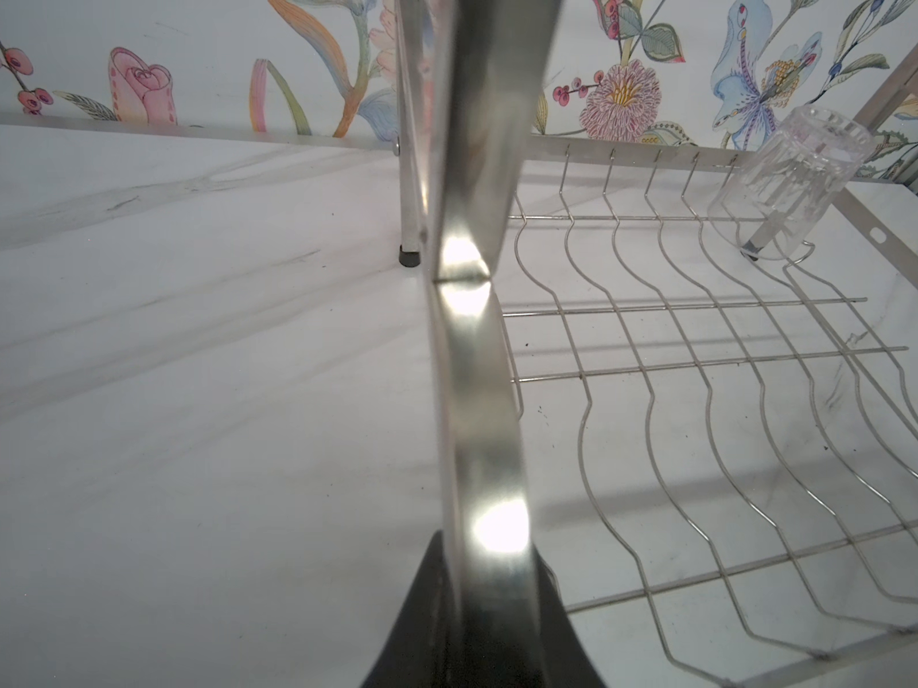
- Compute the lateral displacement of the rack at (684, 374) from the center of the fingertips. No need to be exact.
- About 0.14 m to the right.
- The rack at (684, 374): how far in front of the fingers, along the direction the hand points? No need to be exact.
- Something like 0.15 m.
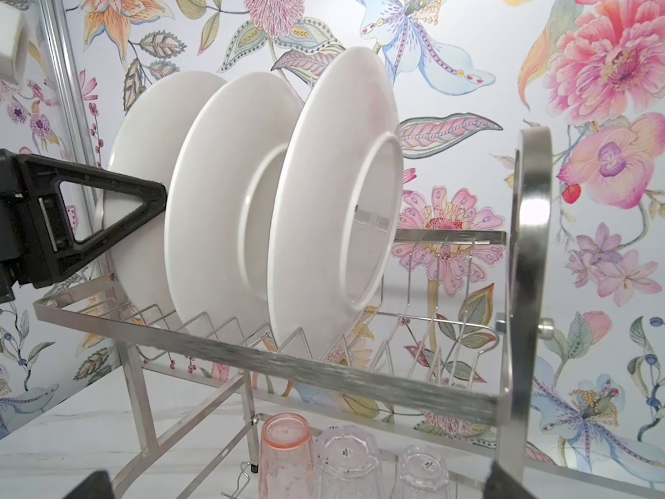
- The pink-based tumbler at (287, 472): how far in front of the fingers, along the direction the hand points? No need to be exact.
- Something like 0.21 m.
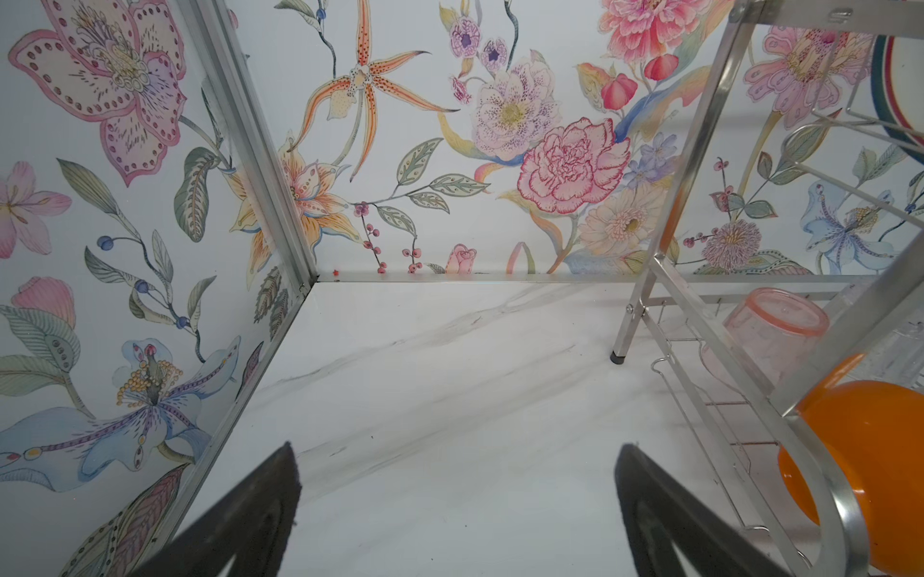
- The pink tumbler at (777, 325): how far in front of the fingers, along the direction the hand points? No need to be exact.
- Something like 0.17 m.
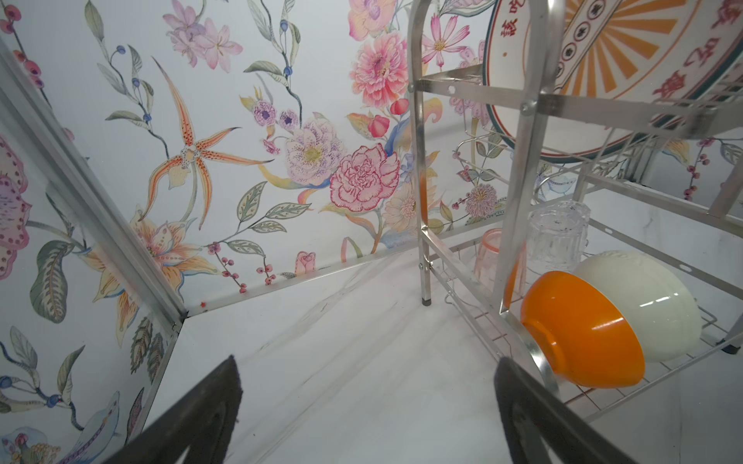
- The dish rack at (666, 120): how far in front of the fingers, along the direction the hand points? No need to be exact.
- Something like 0.06 m.
